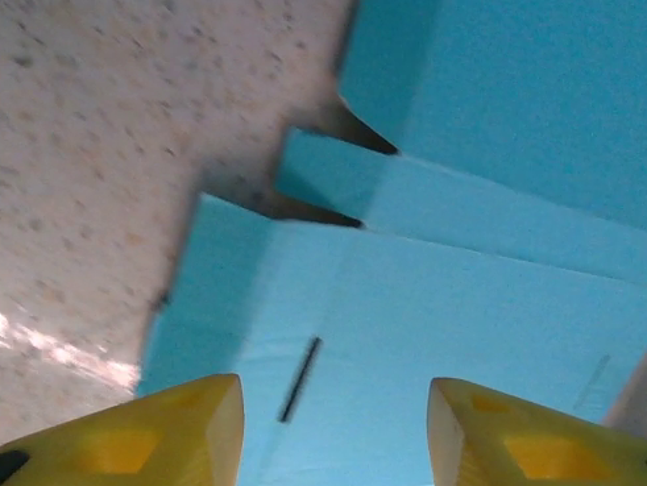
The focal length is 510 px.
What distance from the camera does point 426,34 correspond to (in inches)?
6.43

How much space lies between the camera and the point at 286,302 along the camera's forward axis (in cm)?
17.3

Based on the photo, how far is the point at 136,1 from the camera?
0.14 metres

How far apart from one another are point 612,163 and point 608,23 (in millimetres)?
62

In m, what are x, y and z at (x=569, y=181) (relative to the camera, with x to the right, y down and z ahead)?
(0.105, -0.026, 0.216)

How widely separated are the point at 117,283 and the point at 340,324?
78 mm

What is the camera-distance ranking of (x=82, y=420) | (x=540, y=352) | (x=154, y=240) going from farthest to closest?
(x=540, y=352)
(x=154, y=240)
(x=82, y=420)

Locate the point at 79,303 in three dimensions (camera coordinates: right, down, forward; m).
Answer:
(-0.077, 0.019, 0.163)

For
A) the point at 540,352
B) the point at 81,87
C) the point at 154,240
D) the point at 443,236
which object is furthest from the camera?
the point at 540,352

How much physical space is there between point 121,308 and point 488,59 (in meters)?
0.15

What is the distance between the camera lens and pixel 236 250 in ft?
0.53

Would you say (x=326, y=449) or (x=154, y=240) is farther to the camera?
(x=326, y=449)

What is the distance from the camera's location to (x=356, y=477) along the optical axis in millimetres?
238

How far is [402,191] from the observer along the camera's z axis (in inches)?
6.89

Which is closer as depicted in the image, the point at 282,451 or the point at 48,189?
the point at 48,189

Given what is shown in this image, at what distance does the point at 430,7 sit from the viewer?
0.533 ft

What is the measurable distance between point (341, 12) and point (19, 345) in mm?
148

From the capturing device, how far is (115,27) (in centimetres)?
13.9

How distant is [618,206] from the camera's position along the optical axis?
0.24m

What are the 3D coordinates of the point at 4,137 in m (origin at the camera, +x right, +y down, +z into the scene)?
(-0.086, -0.028, 0.137)

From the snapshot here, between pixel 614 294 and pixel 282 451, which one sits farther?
pixel 614 294

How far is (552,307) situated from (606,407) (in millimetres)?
119

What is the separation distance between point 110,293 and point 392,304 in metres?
0.10
